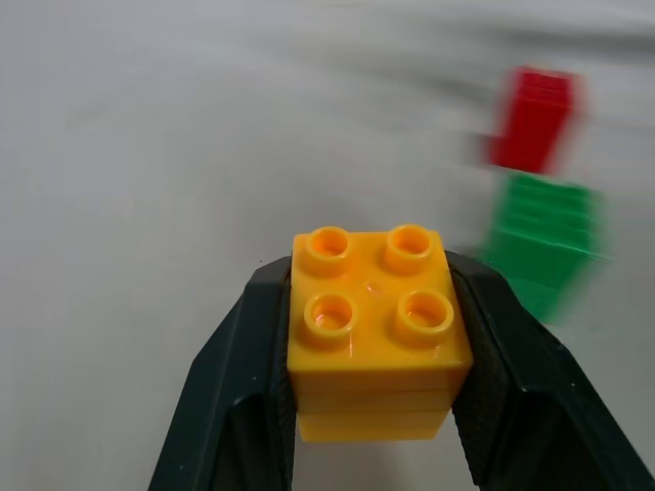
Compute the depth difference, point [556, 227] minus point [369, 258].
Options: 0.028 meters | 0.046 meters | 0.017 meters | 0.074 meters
0.046 meters
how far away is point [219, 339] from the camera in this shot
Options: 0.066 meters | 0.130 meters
0.066 meters
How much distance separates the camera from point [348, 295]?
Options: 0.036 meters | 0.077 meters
0.077 meters
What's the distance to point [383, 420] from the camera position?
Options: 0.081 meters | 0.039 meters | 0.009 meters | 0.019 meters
0.081 meters
